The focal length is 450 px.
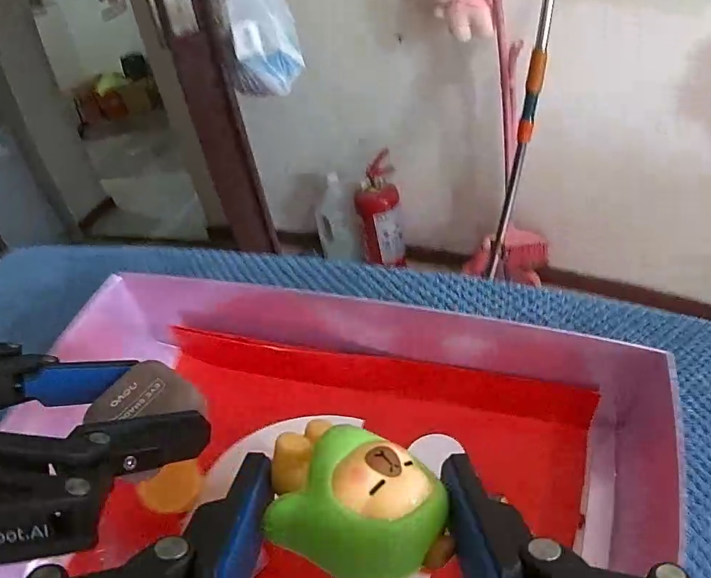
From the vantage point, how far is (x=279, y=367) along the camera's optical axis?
245mm

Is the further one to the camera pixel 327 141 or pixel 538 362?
pixel 327 141

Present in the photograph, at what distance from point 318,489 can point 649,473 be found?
0.459 ft

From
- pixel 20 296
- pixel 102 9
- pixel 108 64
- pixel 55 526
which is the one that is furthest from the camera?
pixel 108 64

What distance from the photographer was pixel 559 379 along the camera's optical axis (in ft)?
0.613

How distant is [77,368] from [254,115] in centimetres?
123.5

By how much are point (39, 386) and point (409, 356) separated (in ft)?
0.562

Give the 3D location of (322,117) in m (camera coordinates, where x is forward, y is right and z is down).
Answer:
(1.170, -0.089, -0.477)

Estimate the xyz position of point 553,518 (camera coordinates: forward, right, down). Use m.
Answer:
(0.167, 0.091, 0.101)

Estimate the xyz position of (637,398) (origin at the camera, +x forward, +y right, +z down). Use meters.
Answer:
(0.166, 0.127, 0.045)

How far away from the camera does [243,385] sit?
252 mm

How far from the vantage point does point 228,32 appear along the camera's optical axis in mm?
612

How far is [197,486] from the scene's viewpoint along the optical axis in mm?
195

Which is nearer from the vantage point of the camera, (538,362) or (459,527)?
(459,527)

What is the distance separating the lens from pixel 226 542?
0.235 ft

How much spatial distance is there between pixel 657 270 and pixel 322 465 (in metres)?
1.297

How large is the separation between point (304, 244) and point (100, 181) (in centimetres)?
138.6

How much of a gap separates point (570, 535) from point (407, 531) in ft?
0.421

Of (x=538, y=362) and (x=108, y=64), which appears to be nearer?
(x=538, y=362)

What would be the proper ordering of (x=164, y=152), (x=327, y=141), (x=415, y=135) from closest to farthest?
(x=415, y=135) → (x=327, y=141) → (x=164, y=152)

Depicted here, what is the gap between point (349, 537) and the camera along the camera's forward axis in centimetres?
8.1

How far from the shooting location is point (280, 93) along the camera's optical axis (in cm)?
68.6

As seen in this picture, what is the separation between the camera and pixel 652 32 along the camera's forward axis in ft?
2.184
